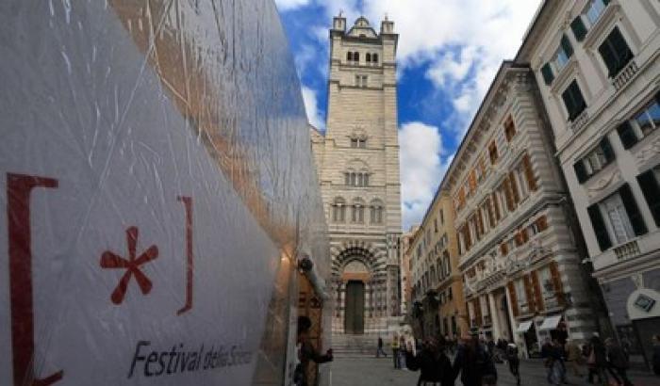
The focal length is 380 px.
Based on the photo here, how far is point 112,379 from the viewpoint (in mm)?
1143

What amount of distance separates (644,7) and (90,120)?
13423mm

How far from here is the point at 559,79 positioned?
44.7 feet

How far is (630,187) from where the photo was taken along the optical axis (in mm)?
10320

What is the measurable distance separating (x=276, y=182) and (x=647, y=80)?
11.1 meters

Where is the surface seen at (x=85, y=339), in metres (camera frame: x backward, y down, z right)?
(-1.03, 0.40, -0.67)

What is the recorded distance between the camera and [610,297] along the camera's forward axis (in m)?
11.4

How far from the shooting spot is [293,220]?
14.3 feet

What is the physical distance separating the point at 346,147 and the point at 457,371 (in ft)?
83.6

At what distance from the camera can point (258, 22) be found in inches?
112

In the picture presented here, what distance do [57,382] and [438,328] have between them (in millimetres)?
30649

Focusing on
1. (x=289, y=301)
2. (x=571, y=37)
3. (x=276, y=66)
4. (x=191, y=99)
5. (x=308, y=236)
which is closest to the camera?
(x=191, y=99)

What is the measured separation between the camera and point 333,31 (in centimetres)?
3491

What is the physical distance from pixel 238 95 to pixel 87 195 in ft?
4.57

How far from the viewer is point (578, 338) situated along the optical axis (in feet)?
39.6

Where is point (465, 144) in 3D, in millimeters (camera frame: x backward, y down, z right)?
(-20922, -2697, 7515)

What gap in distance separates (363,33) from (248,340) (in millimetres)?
38161

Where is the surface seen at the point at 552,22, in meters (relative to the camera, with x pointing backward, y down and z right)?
(-13.95, -6.34, 8.22)

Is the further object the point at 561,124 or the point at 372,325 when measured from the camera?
the point at 372,325

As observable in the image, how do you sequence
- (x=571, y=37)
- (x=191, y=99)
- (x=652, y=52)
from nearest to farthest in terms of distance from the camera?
(x=191, y=99), (x=652, y=52), (x=571, y=37)

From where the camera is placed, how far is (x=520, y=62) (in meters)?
16.2

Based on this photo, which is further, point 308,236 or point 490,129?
point 490,129

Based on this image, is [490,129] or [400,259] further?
[400,259]
